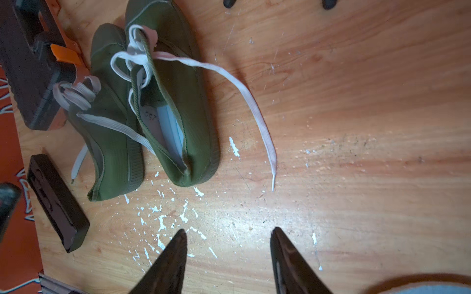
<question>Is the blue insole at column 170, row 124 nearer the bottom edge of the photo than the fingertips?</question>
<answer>No</answer>
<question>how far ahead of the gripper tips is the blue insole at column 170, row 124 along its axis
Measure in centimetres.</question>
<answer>Approximately 15.6 cm</answer>
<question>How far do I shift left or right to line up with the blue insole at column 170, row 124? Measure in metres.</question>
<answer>Left: 0.086 m</answer>
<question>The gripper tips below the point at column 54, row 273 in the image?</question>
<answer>No</answer>
